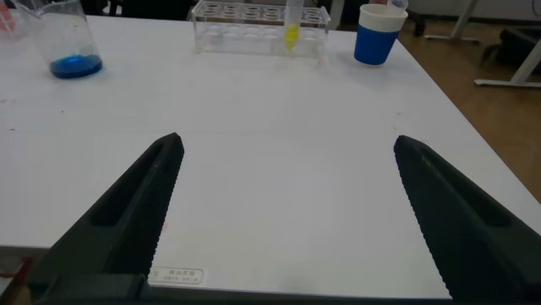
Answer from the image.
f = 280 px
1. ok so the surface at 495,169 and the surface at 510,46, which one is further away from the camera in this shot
surface at 510,46
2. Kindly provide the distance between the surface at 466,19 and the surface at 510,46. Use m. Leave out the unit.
0.518
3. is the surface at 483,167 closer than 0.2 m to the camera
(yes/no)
no
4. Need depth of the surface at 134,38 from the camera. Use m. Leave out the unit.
0.548
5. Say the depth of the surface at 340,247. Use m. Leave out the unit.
0.241
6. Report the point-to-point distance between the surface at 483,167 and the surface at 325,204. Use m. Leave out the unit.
0.211
